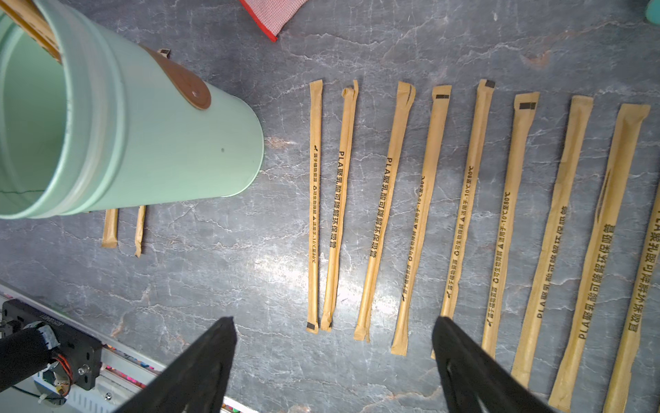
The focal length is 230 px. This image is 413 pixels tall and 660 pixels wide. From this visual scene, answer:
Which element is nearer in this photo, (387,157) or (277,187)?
(387,157)

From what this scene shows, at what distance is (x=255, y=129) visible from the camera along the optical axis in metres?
0.23

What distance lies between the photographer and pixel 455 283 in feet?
0.69

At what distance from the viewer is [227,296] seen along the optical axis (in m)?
0.27

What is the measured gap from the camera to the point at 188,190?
18.0 cm

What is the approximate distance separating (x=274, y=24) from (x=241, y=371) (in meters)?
0.36

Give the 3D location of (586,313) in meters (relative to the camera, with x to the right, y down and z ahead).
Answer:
(0.205, 0.084, 0.186)

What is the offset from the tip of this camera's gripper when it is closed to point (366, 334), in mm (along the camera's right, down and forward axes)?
(35, 76, 140)

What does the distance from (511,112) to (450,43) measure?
75 mm

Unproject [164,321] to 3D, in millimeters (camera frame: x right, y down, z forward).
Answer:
(-216, 145, 298)

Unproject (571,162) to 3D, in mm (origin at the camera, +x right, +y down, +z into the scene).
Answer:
(187, -28, 180)

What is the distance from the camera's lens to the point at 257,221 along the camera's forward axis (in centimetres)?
25.5

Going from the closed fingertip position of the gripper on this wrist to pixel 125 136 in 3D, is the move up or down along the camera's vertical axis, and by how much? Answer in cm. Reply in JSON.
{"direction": "up", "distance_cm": 8.1}

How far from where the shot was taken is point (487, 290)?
0.21 m

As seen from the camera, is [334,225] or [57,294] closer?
[334,225]

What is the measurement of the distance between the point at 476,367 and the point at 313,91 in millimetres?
223

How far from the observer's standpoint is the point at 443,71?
20.1cm

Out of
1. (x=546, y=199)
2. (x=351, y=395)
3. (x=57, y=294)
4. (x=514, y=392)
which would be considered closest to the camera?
(x=514, y=392)

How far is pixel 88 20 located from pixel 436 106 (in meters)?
0.23

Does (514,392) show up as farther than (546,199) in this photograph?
No

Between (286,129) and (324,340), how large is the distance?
212mm

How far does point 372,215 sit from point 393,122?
83mm

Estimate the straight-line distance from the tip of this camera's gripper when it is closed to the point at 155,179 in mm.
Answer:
136

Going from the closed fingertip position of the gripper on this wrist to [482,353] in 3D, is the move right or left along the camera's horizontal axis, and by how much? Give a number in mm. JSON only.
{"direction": "right", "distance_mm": 49}

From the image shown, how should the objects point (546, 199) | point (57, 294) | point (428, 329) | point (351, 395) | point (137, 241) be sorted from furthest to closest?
point (57, 294)
point (137, 241)
point (351, 395)
point (428, 329)
point (546, 199)

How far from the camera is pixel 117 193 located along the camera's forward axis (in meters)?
0.13

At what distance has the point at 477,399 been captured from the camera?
7.5 centimetres
